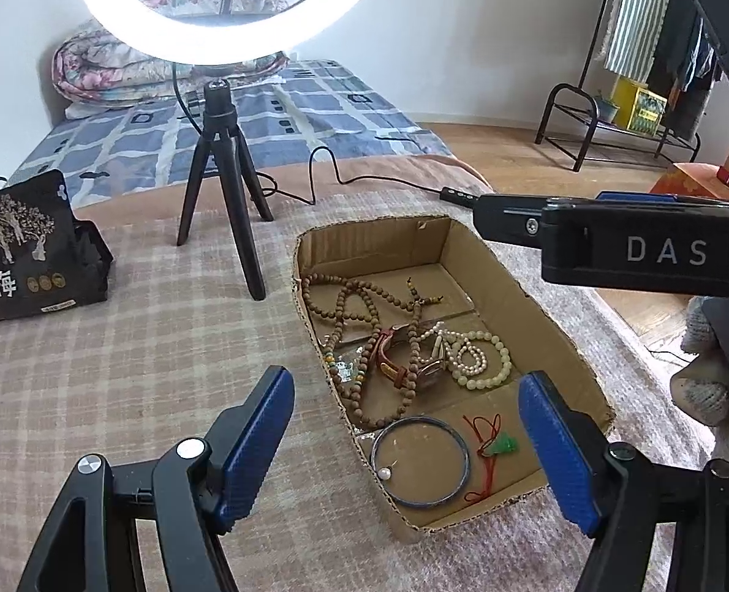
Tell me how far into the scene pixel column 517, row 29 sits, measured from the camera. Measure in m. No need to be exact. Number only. 1.44
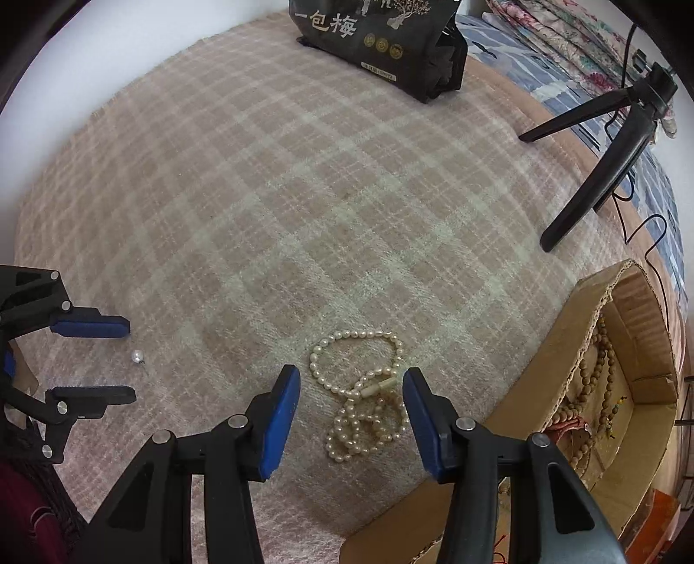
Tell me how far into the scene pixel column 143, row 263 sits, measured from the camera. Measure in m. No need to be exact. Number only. 0.14
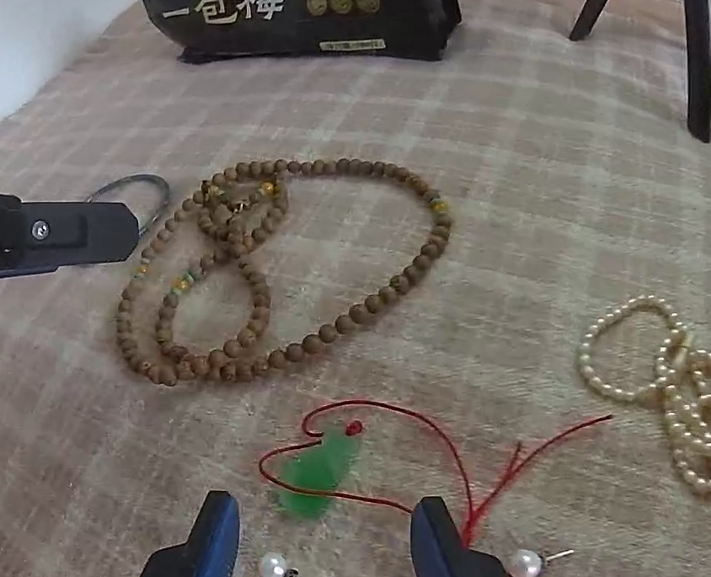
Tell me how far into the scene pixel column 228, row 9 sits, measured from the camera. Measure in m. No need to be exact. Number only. 0.34
